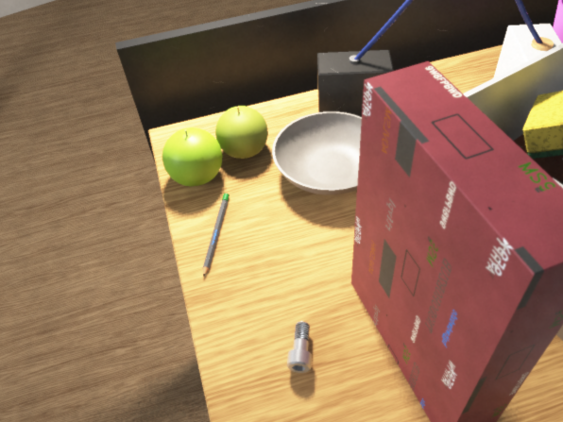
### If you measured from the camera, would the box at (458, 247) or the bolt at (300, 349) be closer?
box

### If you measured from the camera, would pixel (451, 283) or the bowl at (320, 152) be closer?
pixel (451, 283)

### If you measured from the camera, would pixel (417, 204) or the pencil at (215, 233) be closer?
pixel (417, 204)

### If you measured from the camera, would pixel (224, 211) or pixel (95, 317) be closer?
pixel (224, 211)

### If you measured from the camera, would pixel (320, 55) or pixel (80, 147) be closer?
pixel (320, 55)

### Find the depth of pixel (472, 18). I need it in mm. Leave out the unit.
911

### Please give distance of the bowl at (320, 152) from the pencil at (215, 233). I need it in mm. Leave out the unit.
202

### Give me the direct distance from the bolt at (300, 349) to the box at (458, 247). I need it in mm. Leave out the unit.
243

